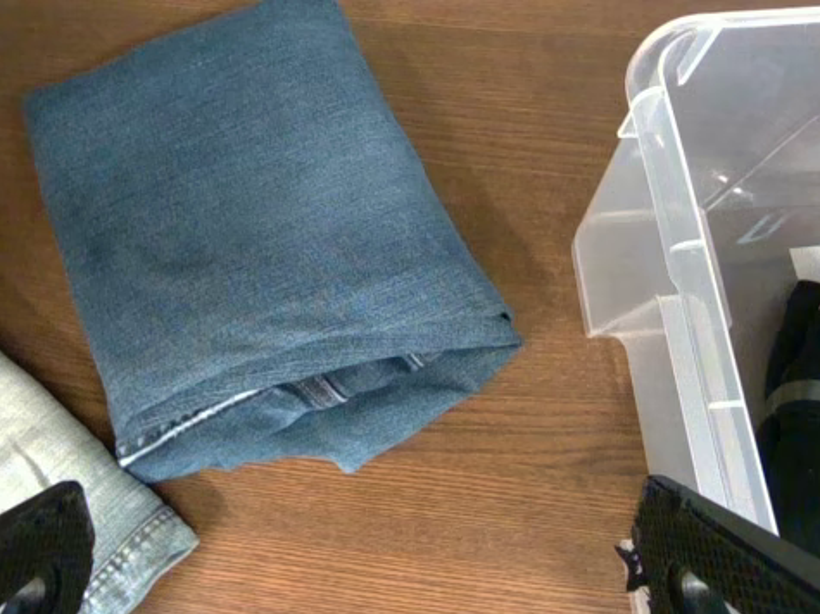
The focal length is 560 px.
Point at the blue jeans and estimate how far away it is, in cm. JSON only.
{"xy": [294, 313], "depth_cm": 25.4}
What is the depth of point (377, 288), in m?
0.260
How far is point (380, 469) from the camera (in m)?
0.291
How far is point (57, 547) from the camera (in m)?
0.085
